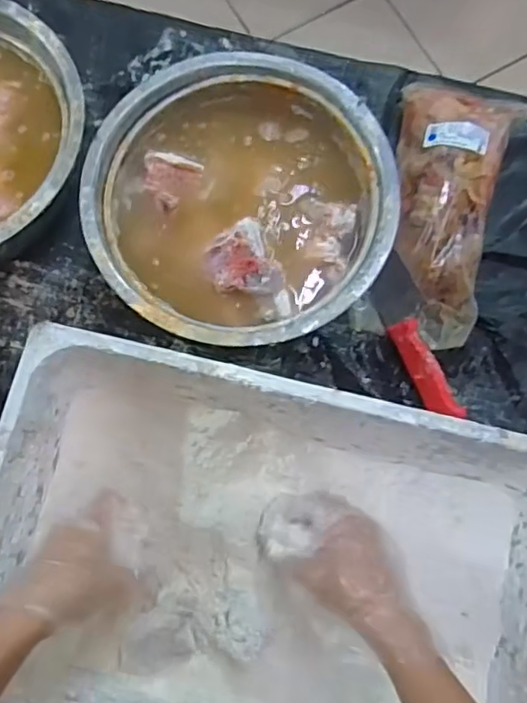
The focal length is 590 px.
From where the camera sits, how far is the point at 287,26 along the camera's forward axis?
6.214ft

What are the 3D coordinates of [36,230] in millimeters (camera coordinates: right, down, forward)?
(-268, -139, 681)

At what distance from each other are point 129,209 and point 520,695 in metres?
0.60

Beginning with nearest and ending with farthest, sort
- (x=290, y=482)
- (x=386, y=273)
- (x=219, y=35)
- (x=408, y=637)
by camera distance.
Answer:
(x=408, y=637) < (x=290, y=482) < (x=386, y=273) < (x=219, y=35)

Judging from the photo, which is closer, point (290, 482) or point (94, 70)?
point (290, 482)

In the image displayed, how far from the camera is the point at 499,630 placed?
593 millimetres

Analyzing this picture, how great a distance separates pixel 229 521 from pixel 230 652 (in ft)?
0.41

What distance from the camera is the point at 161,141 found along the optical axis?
2.166 ft

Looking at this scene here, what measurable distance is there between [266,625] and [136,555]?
0.471ft

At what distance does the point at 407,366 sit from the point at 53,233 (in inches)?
17.27

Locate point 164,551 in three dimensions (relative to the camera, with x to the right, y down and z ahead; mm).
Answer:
(-106, 213, 599)

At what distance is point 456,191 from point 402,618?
0.46 meters

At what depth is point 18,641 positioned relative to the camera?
1.240 ft

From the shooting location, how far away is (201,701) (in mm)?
513

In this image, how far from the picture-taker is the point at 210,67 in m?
0.66

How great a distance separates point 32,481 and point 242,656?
264 mm

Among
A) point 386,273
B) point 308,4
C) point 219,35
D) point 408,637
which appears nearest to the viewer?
point 408,637

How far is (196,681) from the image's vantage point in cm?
52.7

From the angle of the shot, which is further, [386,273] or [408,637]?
[386,273]

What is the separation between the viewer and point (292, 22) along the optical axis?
1890 millimetres

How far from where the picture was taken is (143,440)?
0.64 m

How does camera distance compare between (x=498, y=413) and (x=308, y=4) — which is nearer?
(x=498, y=413)

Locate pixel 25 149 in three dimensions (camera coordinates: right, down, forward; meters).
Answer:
(-0.264, -0.220, 0.648)
